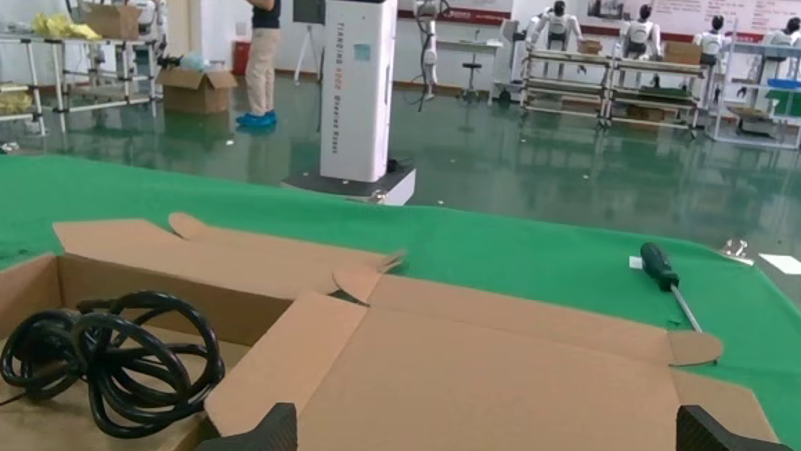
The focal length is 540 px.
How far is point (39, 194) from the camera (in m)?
0.746
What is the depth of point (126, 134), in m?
4.358
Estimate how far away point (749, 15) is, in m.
6.056
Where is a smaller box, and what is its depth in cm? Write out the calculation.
Position in the image: (681, 51)
Endpoints: (666, 51), (700, 55)
Size in pixels = sqrt((700 - 666)^2 + (55 - 51)^2) = 34 px
Actual size: about 35.9 cm
Depth = focal length * actual size / size in pixels = 540 * 35.9 / 34 = 570.2 cm
